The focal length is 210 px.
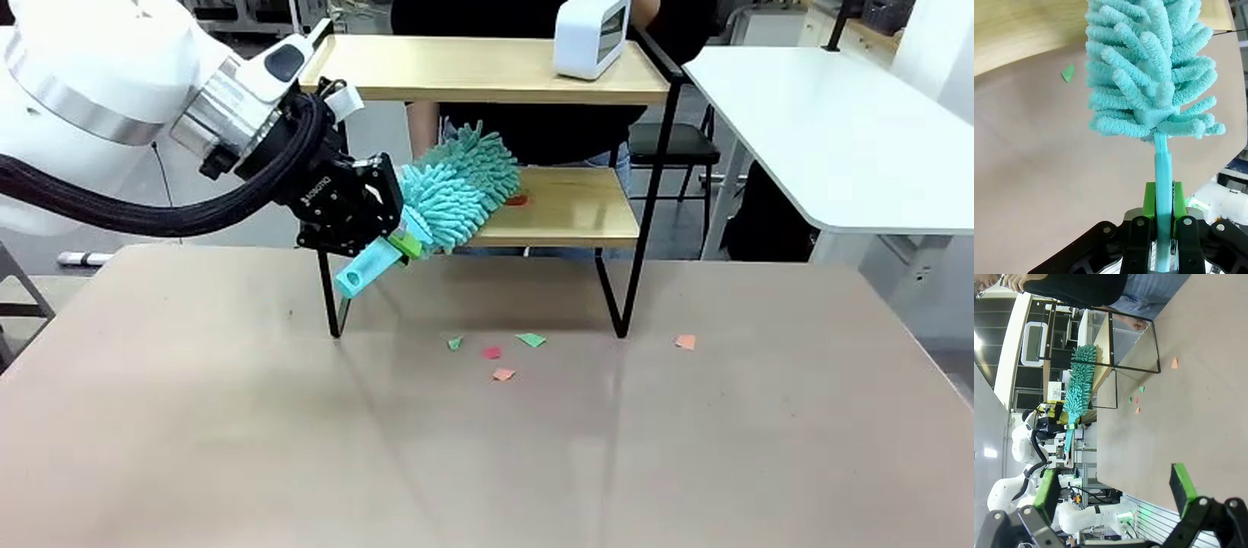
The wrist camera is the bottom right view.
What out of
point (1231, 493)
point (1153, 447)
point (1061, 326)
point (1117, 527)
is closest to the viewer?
point (1231, 493)

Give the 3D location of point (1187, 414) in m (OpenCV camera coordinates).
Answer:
(0.184, 0.007, 0.468)

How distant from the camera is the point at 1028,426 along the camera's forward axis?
785 mm

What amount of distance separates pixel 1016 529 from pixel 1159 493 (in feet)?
1.760

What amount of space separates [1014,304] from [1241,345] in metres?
6.129

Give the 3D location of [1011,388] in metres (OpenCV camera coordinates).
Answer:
(-2.626, -0.607, 4.953)

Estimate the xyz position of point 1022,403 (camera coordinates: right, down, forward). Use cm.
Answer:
(-237.4, -21.5, 517.1)

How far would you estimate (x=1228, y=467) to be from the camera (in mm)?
329

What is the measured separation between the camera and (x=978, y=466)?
10.436 feet

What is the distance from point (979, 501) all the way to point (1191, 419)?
403.9cm

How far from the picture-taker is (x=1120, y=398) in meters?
0.933

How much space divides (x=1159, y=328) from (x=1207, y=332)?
0.240m

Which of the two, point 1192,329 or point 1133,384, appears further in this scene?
point 1133,384

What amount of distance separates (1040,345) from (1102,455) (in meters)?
0.747

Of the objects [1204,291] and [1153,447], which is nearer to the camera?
[1204,291]

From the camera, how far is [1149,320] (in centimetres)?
65.3

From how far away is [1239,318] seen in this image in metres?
0.306

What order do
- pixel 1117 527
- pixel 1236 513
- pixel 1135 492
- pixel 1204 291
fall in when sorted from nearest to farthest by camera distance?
1. pixel 1236 513
2. pixel 1204 291
3. pixel 1135 492
4. pixel 1117 527

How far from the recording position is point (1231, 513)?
78mm

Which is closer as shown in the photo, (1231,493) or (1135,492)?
(1231,493)

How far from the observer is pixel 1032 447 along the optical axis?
79.5cm

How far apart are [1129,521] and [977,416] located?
11.484 ft

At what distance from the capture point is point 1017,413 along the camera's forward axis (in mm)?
5152
